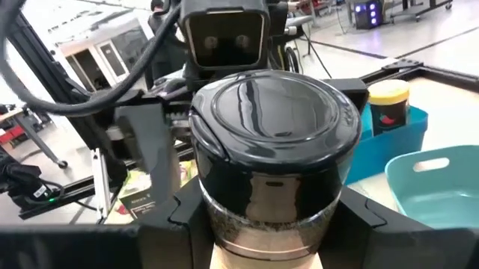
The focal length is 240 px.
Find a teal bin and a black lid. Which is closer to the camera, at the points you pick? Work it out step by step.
Teal bin: pixel (432, 181), depth ≈ 27.4 cm
Black lid: pixel (277, 122), depth ≈ 5.8 cm
Comparison: 5.8 < 27.4
Answer: black lid
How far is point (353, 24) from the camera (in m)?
4.525
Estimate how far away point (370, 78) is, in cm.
57.9
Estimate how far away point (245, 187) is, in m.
0.054
